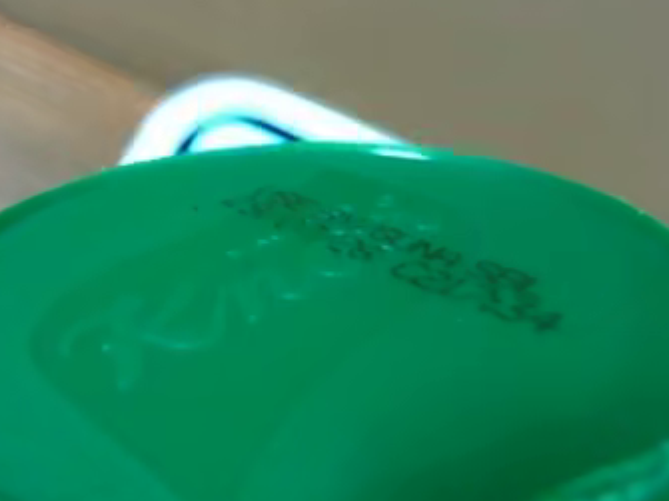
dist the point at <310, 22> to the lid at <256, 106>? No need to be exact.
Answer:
Approximately 3 inches
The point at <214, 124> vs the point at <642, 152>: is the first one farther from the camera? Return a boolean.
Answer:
False
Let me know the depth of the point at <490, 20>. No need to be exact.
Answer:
Approximately 8 inches
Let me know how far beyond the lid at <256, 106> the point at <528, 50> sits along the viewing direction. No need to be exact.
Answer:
Approximately 2 inches
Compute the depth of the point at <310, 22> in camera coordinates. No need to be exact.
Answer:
Approximately 9 inches
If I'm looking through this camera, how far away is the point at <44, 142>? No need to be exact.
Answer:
Approximately 9 inches
